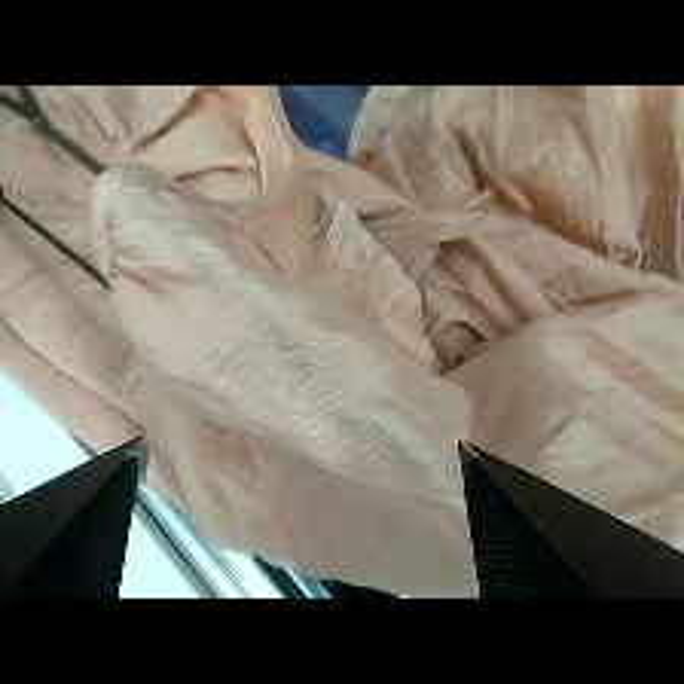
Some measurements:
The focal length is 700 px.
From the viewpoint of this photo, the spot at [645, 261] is 17 inches away.
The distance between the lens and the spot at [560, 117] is 17 inches.
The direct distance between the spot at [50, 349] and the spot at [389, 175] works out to 10 inches.
